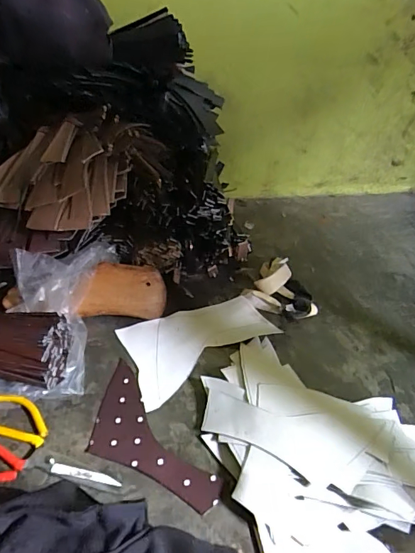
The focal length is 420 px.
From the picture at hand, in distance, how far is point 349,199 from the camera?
41.63 inches

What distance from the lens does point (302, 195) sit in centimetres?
104.6

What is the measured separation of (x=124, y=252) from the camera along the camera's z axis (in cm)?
68.8

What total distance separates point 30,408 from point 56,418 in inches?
1.36

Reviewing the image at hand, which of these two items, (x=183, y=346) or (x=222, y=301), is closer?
(x=183, y=346)

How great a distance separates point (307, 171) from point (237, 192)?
7.05 inches

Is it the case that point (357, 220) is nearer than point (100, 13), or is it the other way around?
point (100, 13)

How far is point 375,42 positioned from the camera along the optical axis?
2.776ft

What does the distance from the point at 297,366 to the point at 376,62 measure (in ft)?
2.224

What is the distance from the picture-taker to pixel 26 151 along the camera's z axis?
59.2cm

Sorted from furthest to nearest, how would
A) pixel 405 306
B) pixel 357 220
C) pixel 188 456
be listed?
pixel 357 220 > pixel 405 306 > pixel 188 456

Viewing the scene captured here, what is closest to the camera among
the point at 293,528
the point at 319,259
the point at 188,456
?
the point at 293,528

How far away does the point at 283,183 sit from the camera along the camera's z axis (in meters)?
1.017

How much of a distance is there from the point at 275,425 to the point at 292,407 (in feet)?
0.123

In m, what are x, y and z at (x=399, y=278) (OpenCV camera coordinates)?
(0.362, 0.001, 0.815)

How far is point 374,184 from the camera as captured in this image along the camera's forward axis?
1.074m

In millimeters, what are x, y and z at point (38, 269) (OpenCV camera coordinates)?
(-252, -10, 606)

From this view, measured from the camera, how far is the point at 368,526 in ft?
1.498

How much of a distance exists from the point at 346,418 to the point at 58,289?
1.407 ft

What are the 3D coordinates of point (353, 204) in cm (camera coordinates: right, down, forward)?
(35.8, -17.9, 104.1)

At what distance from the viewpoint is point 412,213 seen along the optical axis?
1.019 metres

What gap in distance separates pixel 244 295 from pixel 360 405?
0.810ft

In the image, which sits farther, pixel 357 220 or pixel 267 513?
pixel 357 220
